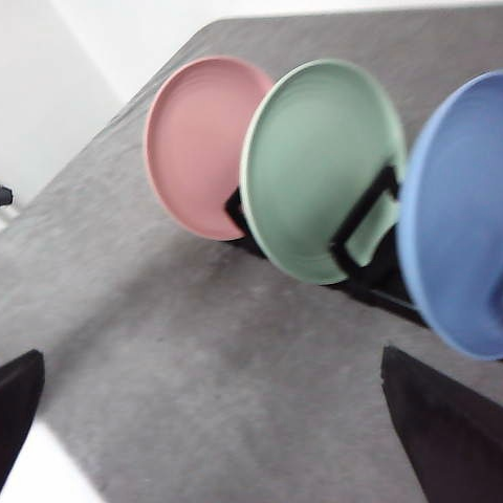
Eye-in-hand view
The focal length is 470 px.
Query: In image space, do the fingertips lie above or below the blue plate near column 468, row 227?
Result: below
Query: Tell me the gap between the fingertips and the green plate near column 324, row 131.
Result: about 35.8 cm
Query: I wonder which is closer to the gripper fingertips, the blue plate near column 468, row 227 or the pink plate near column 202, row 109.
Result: the blue plate
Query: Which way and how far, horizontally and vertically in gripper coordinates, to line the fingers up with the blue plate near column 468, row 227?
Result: right by 19.1 cm, down by 4.1 cm
